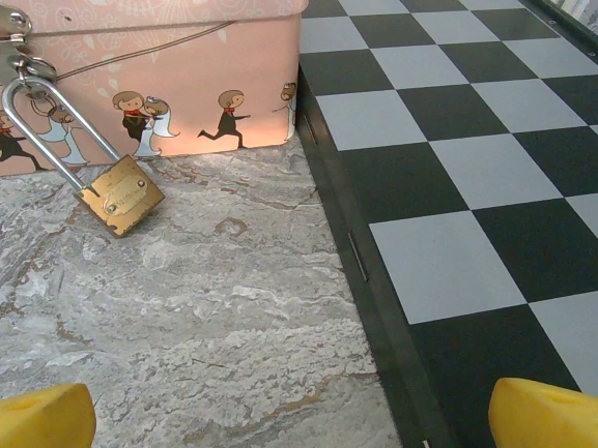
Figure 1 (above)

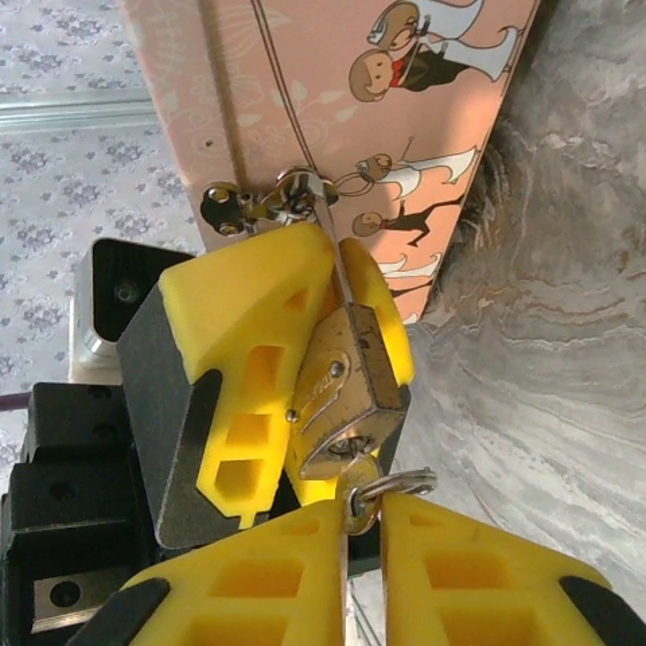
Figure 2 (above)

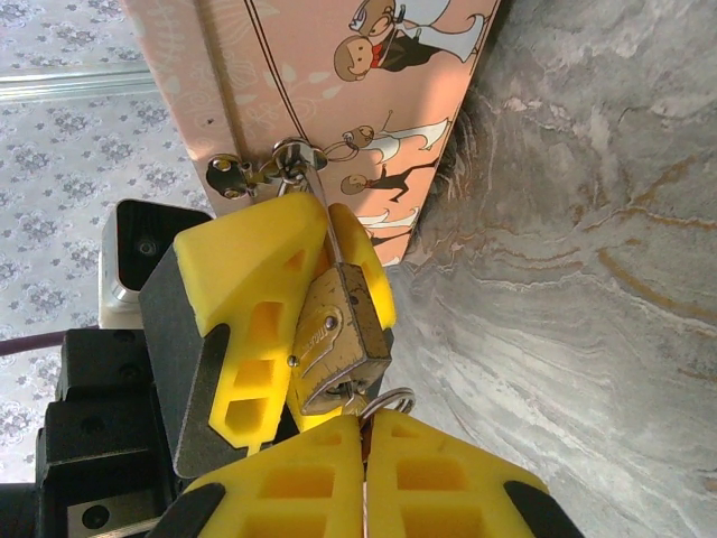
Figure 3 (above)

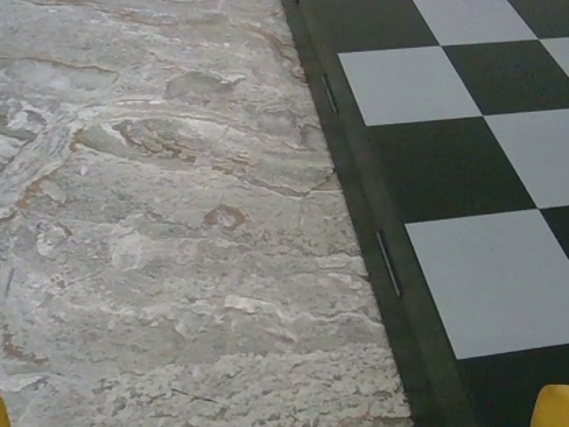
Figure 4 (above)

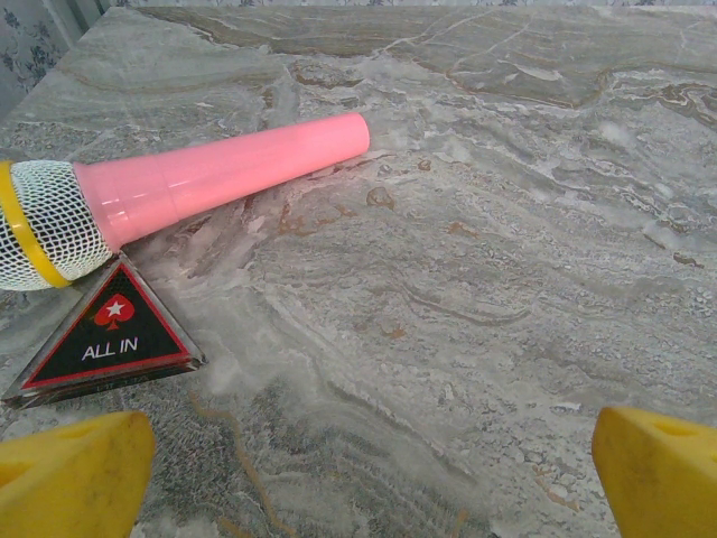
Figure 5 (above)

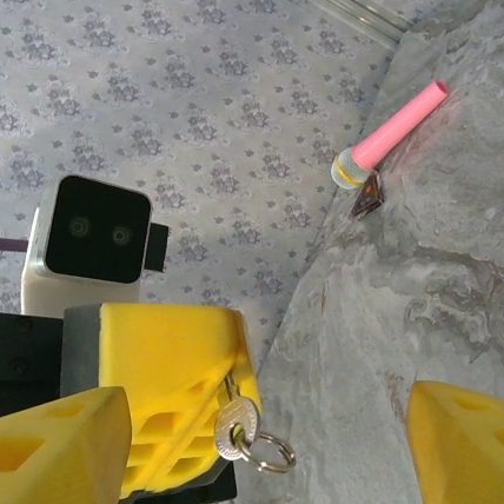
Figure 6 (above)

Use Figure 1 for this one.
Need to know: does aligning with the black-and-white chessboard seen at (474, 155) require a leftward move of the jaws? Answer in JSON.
{"value": false}
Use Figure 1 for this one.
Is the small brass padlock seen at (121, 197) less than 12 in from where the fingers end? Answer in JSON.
{"value": true}
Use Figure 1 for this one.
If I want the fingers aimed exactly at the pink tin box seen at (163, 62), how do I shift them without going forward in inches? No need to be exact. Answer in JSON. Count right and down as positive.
{"right_in": -2, "down_in": -3}
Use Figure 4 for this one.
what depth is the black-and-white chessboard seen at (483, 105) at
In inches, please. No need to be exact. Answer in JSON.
{"value_in": 7}
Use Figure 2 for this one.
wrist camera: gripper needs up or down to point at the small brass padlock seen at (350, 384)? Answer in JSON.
{"value": "up"}
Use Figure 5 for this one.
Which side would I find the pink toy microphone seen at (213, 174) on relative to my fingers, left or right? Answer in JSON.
{"value": "left"}
